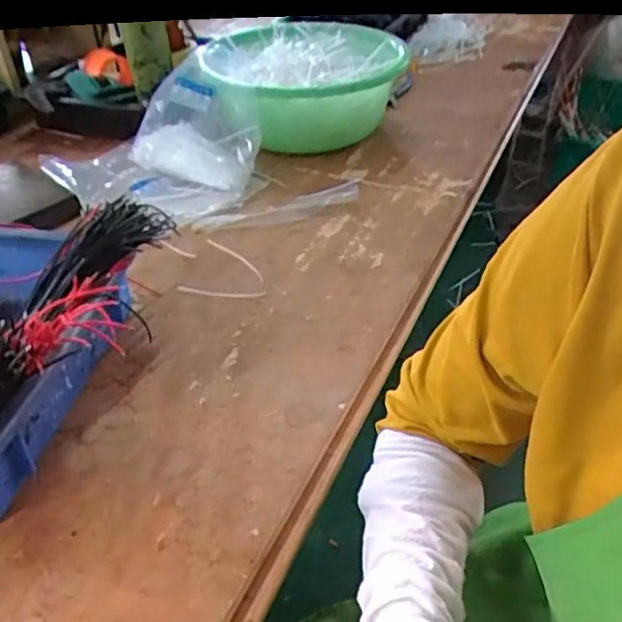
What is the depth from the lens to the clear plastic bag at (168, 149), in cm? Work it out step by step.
Edges: (83, 209), (245, 99)
Actual size parallel to the image plane ~ 26.9 cm
Size in pixels = sqrt((245 - 83)**2 + (209 - 99)**2) = 196 px
Focal length ~ 600 px
Depth = focal length * actual size / size in pixels = 600 * 26.9 / 196 = 82.3 cm
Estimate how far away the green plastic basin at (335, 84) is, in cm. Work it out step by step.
Edges: (198, 61), (410, 61)
Actual size parallel to the image plane ~ 34.2 cm
Size in pixels = 410 - 198 = 212 px
Depth = focal length * actual size / size in pixels = 600 * 34.2 / 212 = 96.8 cm
